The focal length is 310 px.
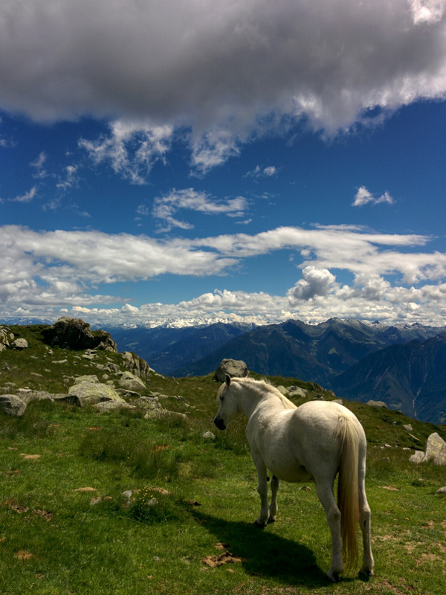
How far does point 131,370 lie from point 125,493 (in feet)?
144

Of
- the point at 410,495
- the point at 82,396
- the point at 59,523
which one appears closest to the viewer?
the point at 59,523

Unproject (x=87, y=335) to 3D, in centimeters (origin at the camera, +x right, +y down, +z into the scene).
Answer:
(-2571, 712, 5916)

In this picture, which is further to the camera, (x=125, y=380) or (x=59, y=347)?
(x=59, y=347)

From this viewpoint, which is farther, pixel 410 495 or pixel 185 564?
pixel 410 495

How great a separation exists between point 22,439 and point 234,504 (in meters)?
9.06

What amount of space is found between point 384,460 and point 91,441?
53.0ft

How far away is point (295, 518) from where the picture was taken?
358 inches

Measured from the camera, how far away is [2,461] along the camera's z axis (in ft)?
33.6

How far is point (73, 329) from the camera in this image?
57594 mm

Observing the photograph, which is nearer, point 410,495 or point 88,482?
point 88,482

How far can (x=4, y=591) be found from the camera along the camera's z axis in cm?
489

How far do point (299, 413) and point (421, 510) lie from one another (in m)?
7.70

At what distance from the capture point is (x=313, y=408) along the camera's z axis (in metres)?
6.92

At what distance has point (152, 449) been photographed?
12.7 m

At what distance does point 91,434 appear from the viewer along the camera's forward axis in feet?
45.1

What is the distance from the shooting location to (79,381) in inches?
1148

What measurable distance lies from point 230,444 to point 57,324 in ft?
169

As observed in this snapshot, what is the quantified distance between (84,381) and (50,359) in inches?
744

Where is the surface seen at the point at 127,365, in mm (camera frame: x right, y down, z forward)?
(-15723, 11196, 51375)

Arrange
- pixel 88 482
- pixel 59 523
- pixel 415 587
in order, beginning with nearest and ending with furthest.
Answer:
pixel 415 587, pixel 59 523, pixel 88 482

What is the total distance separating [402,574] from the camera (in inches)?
249

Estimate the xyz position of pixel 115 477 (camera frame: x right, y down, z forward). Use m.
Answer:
(-3.45, 5.79, 10.03)
